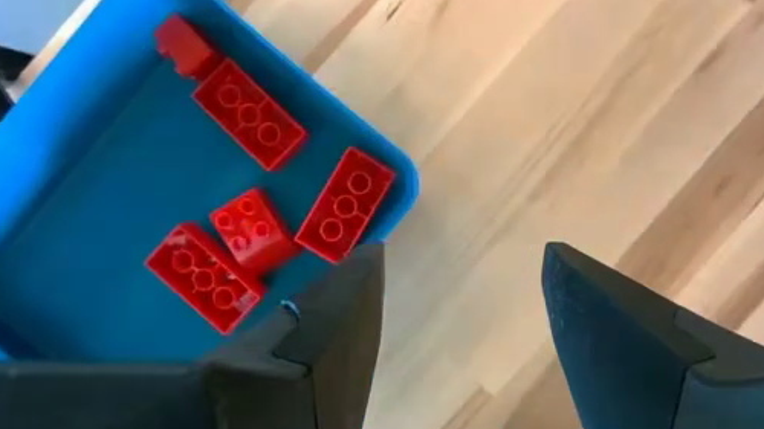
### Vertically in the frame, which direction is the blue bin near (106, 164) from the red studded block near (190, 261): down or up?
up

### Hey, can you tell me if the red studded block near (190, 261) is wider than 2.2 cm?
yep

